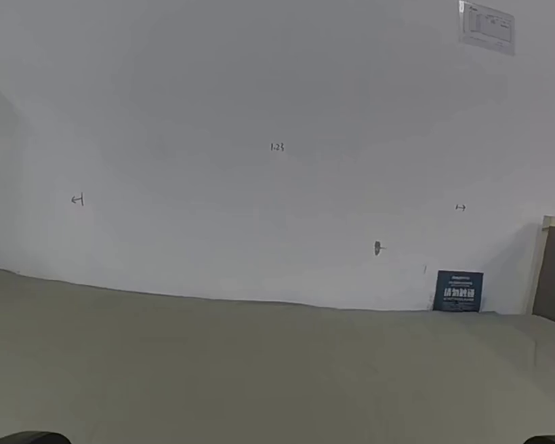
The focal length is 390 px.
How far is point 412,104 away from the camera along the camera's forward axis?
112.6cm

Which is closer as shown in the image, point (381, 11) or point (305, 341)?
point (305, 341)

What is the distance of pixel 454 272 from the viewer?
1185 millimetres

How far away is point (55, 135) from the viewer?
1.14 meters

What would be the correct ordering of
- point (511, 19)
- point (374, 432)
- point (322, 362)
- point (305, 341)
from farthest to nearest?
point (511, 19)
point (305, 341)
point (322, 362)
point (374, 432)

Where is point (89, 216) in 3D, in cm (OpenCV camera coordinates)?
(-61.5, -2.4, 117.1)

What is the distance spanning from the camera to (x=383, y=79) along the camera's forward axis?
111.8 cm

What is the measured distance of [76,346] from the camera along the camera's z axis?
71.4 cm

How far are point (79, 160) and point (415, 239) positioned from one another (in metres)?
1.11

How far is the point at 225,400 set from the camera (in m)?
0.59

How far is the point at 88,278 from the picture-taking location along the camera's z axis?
3.912ft

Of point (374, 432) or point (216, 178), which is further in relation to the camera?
point (216, 178)

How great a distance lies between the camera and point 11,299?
2.982 ft

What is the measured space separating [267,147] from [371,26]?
0.51 m

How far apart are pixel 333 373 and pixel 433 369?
222 mm

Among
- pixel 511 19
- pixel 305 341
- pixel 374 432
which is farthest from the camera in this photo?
pixel 511 19

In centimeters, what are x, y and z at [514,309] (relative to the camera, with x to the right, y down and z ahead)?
(85.2, 30.7, 119.5)

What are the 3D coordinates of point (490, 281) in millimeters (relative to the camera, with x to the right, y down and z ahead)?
(733, 199, 1186)

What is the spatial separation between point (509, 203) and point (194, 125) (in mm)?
1063

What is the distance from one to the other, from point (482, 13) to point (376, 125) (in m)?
0.58

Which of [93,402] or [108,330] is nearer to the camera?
[93,402]

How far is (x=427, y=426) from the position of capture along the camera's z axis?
1.734ft

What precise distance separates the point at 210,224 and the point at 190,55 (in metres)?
0.53
